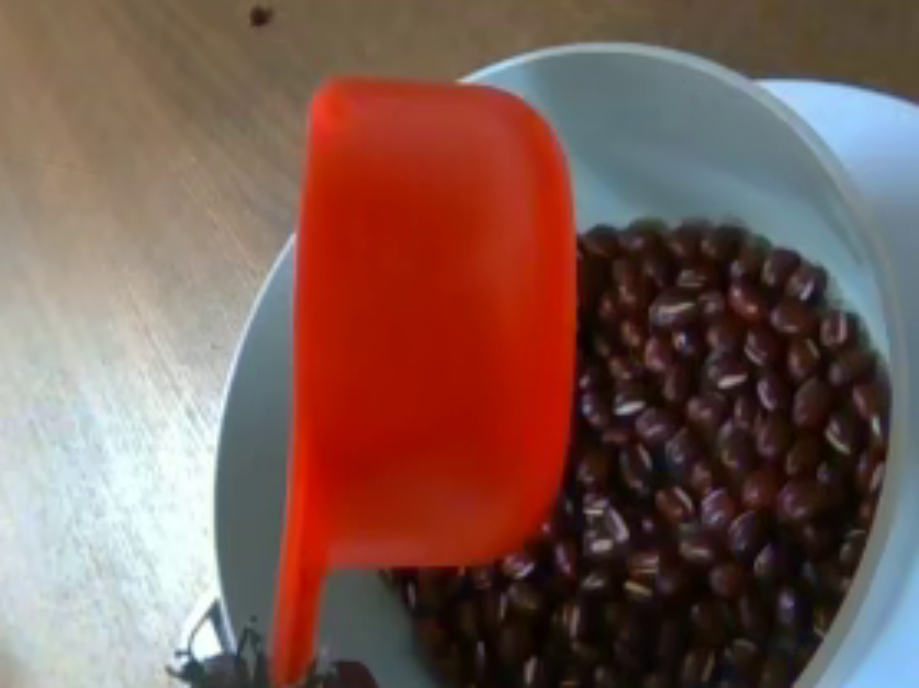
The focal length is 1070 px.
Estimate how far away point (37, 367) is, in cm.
43.7
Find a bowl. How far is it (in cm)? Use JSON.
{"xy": [690, 146], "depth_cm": 16.9}
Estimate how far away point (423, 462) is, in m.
0.10
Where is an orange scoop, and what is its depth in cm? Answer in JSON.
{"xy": [433, 327], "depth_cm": 9.9}
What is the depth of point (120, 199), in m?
0.43
